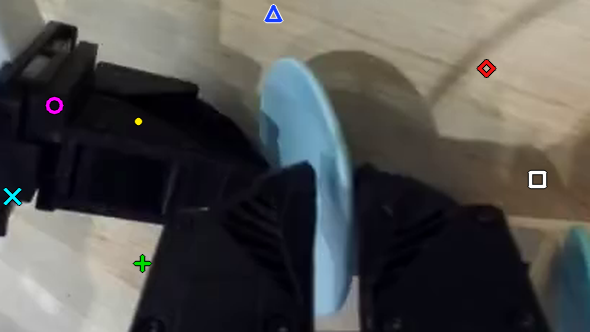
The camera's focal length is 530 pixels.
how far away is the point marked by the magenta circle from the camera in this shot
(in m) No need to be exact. Around 0.20 m
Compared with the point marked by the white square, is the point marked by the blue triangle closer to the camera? No
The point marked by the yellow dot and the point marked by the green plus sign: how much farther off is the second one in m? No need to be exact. Around 0.13 m
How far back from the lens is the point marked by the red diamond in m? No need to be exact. Around 0.22 m
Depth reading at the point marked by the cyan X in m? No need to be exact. Around 0.21 m
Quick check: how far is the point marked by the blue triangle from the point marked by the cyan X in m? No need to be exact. Around 0.15 m
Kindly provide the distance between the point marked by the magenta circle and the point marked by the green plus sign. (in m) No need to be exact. Around 0.18 m
